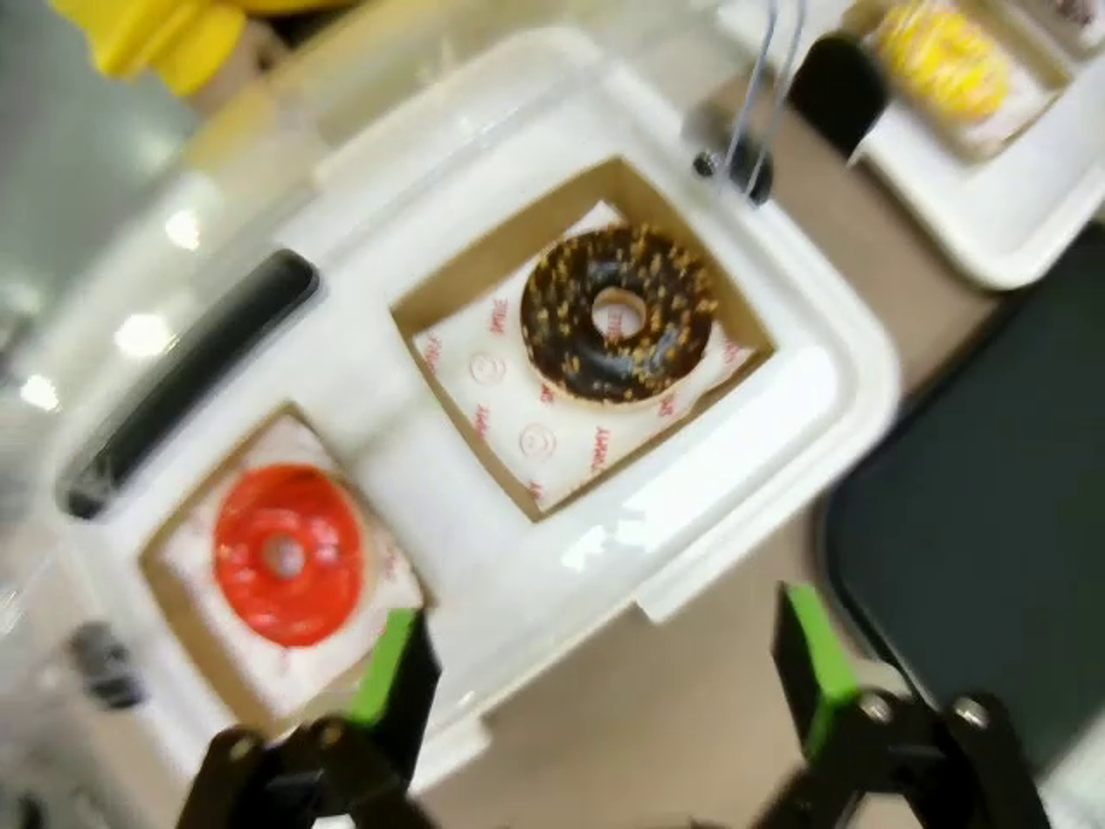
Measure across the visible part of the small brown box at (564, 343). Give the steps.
Actual span ≈ 15.0 cm
Opposite edges: (452, 422), (705, 247)
Apparent span = √((705 - 452)² + (422 - 247)²) = 308 px
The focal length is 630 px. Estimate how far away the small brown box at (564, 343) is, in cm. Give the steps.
Depth = focal length · actual span / apparent span = 630 · 15.0 / 308 = 30.7 cm
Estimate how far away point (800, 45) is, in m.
0.322
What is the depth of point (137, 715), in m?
0.317
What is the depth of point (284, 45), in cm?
41.6
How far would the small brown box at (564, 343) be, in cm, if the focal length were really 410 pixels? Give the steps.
Depth = focal length · actual span / apparent span = 410 · 15.0 / 308 = 20.0 cm
